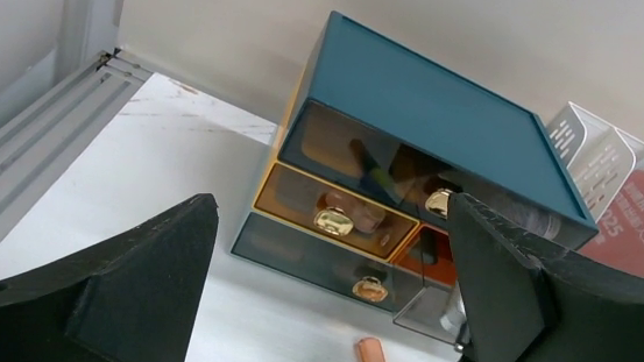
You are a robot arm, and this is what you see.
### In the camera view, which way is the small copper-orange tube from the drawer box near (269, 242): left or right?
right

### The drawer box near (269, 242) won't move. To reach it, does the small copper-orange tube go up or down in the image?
up

